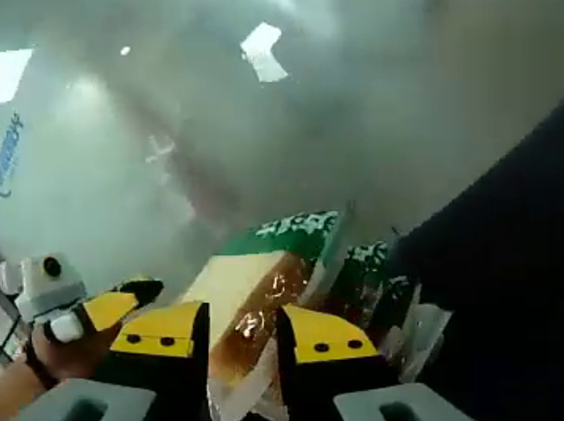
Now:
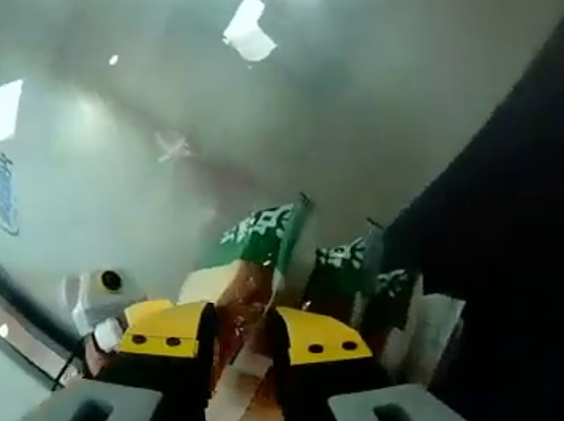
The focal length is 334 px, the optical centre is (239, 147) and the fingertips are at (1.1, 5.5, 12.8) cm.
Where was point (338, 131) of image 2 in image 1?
[326, 162]
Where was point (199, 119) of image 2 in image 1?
[196, 125]
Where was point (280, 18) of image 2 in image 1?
[294, 44]
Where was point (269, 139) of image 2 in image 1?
[260, 158]
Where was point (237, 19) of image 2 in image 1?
[252, 39]
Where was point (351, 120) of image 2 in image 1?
[340, 154]
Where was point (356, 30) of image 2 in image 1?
[366, 73]
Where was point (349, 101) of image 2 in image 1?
[346, 139]
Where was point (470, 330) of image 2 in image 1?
[447, 345]
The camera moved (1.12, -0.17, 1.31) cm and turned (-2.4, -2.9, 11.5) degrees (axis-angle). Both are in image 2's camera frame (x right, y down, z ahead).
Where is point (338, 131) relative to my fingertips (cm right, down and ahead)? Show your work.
Same point in image 1: (326, 162)
Lens distortion: small
Without the rotation = (326, 162) rotated by (2.4, 2.9, -11.5) degrees = (344, 129)
Parallax in x = 344 − 338 = 6 px, too small to triangulate
Estimated depth ≈ 34.1 cm
Right of the camera ≈ 10.4 cm
Down from the camera ≈ -1.7 cm
From the fingertips = (right, down, depth) − fingertips = (10.4, -1.7, 34.1) − (1.1, 5.5, 12.8) = (9.3, -7.2, 21.3) cm
Between the fingers? no
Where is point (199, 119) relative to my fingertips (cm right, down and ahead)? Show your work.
Same point in image 1: (196, 125)
Lens distortion: too large to triangulate
Estimated depth ≈ 37.5 cm
Right of the camera = (x − centre x) × depth / focal length = (199 − 239) × 37.5 / 334 = -4.5 cm
Down from the camera = (y − centre y) × depth / focal length = (119 − 147) × 37.5 / 334 = -3.1 cm
From the fingertips = (right, down, depth) − fingertips = (-4.5, -3.1, 37.5) − (1.1, 5.5, 12.8) = (-5.6, -8.6, 24.7) cm
Between the fingers? no
